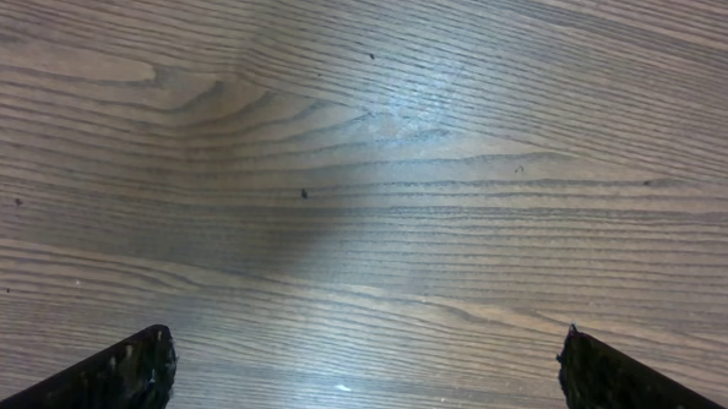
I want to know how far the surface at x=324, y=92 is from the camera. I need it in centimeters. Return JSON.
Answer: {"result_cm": 25.4}
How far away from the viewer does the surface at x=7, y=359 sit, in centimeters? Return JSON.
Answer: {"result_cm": 26.9}
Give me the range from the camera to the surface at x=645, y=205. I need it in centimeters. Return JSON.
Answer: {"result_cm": 29.3}
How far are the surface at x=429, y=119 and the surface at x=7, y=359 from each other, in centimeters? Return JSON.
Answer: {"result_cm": 32.4}
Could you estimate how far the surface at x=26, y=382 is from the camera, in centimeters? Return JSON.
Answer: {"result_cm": 27.4}
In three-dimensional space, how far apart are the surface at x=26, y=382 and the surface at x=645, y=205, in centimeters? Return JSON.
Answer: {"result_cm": 46.0}
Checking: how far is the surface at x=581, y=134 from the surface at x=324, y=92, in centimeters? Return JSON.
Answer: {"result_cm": 18.2}
